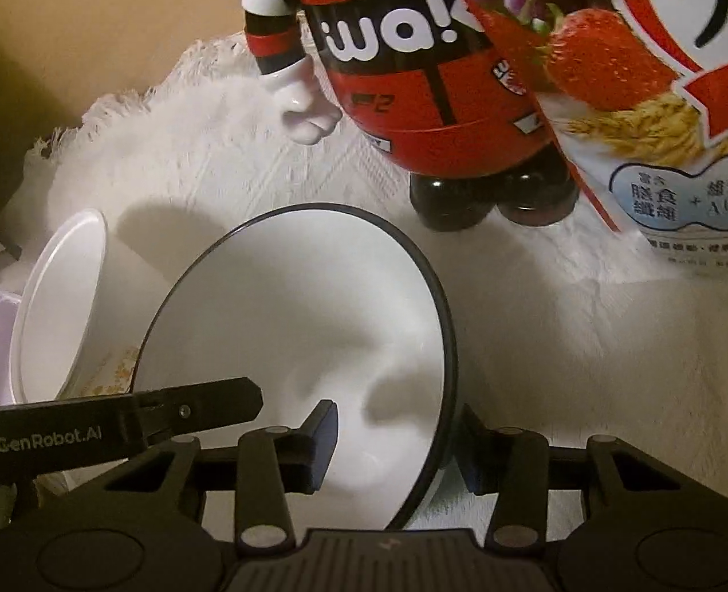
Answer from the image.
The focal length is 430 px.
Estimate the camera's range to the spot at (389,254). Around 0.132 m.
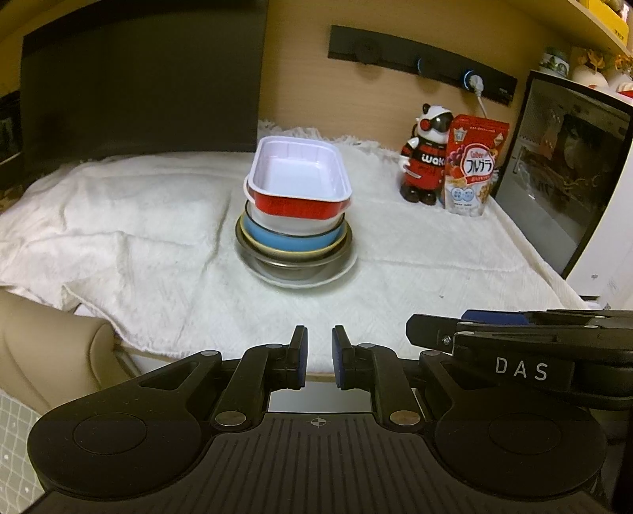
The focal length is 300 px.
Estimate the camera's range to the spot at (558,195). Around 0.468 m.
